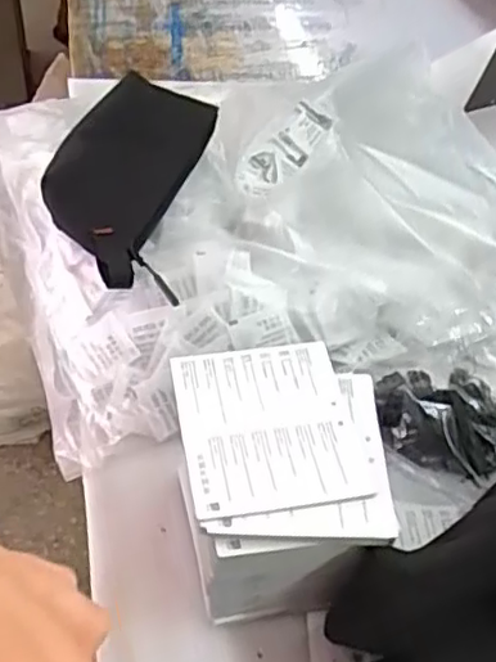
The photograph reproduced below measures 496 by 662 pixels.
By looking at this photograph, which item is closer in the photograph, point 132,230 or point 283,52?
point 132,230

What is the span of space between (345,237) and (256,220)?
81 millimetres

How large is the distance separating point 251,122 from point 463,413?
0.292 meters

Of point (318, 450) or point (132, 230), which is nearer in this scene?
point (318, 450)

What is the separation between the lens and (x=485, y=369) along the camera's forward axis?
0.547m

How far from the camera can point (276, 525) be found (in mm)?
359

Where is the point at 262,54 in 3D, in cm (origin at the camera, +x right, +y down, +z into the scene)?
(1.8, -34.3, 90.5)

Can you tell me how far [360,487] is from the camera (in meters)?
0.374

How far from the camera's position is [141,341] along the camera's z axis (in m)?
0.489

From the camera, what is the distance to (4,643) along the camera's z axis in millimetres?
174

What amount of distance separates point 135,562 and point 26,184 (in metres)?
0.305

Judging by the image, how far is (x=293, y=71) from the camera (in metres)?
0.888

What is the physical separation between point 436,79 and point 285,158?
0.242 meters

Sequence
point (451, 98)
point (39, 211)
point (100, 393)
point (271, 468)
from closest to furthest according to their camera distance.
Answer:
point (271, 468), point (100, 393), point (39, 211), point (451, 98)

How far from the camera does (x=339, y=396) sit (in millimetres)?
418

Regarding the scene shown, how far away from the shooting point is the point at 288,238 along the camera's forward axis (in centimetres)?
54.9

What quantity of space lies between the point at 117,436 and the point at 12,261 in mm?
200

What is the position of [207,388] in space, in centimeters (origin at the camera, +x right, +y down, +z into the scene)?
(-2.3, 3.2, 41.2)

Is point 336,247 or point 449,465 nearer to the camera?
point 449,465

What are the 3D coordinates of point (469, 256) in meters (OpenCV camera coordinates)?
(0.175, -0.059, 0.593)

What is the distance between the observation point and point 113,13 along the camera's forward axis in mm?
948

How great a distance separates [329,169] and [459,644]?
1.116 feet

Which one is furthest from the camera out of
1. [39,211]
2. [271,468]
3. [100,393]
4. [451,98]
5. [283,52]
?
[283,52]
